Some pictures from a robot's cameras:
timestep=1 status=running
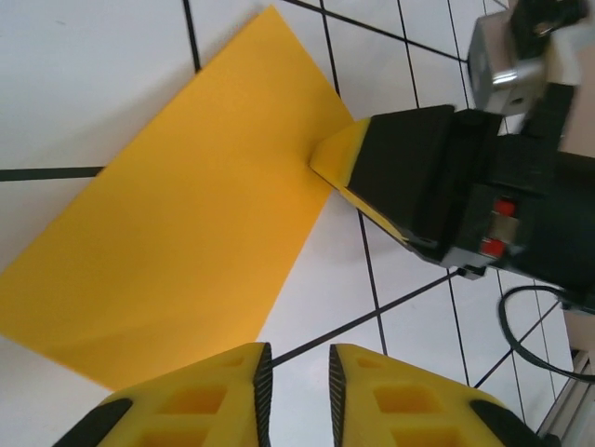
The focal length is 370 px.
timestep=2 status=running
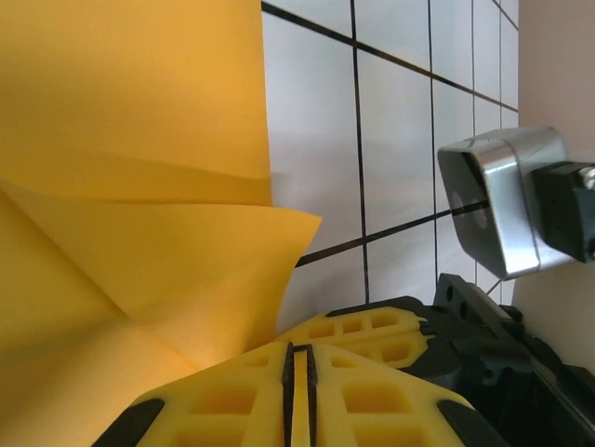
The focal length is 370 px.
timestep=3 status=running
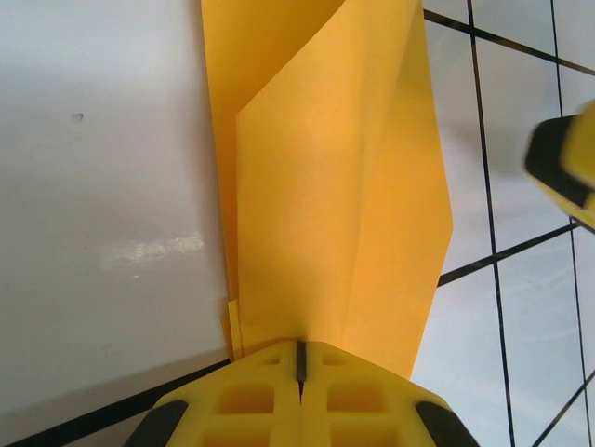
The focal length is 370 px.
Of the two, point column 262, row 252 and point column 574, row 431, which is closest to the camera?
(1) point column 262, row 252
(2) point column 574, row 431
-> (1)
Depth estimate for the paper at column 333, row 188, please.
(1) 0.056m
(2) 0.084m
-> (2)
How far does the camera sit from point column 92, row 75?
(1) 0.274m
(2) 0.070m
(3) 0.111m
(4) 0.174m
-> (2)
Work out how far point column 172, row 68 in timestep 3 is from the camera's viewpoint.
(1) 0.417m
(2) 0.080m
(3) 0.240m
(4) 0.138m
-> (2)
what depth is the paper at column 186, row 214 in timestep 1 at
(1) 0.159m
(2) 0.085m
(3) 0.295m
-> (1)
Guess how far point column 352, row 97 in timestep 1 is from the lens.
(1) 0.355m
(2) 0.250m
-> (2)
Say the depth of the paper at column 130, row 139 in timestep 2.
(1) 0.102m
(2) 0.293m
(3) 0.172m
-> (1)
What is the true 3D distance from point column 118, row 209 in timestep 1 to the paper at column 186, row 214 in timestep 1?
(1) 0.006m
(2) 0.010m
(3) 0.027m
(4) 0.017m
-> (3)
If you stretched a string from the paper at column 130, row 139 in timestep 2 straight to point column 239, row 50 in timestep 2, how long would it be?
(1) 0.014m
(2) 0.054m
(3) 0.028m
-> (2)
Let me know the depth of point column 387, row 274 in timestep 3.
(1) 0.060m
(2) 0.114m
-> (2)
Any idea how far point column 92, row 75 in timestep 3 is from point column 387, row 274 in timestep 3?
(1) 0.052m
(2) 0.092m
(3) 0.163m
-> (2)
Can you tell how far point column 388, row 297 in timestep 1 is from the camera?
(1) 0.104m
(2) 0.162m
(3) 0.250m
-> (3)
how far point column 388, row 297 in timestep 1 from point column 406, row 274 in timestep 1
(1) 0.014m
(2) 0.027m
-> (2)
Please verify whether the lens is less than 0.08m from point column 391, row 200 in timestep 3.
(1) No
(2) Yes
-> (1)
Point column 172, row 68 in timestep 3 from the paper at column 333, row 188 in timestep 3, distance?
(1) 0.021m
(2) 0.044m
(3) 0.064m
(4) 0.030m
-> (2)
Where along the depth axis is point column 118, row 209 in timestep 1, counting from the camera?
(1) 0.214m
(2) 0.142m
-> (2)
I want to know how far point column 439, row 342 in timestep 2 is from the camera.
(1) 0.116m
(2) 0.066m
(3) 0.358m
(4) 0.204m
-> (1)
